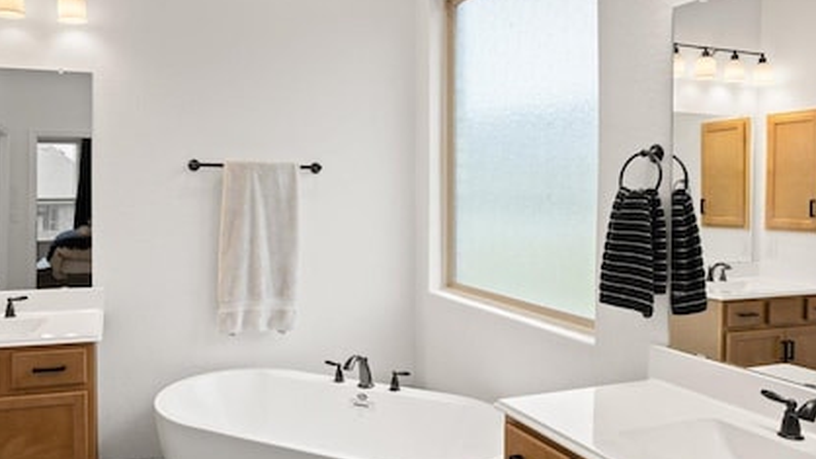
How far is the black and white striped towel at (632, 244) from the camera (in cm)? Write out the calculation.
Opposite edges: (648, 188), (628, 310)
Actual size ≈ 36.6 cm
Apparent size = √((648 − 628)² + (310 − 188)²) = 124 px
Focal length ≈ 680 px
Distance from the camera = focal length × actual size ÷ apparent size = 680 × 36.6 ÷ 124 = 200.7 cm
